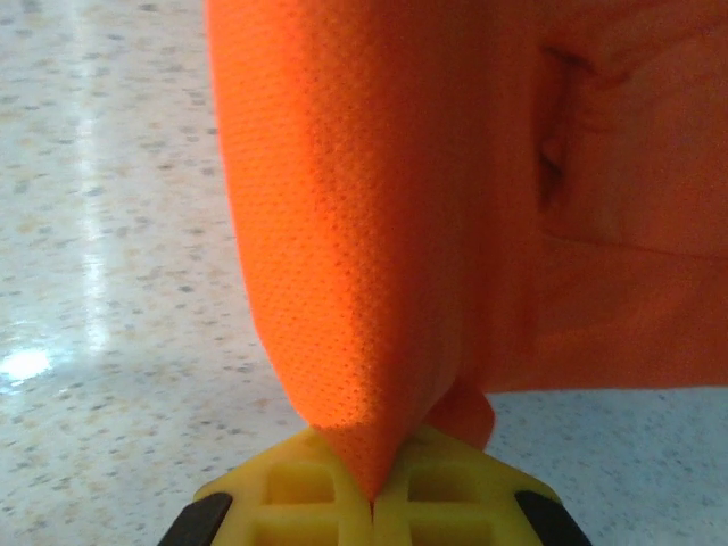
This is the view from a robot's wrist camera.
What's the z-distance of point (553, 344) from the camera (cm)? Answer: 19.9 centimetres
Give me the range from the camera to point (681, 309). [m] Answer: 0.209 metres
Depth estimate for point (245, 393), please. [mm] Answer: 190 millimetres
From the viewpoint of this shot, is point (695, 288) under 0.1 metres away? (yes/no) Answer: no
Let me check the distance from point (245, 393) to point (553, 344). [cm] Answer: 13.7 centimetres
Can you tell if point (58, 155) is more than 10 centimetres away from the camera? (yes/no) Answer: yes
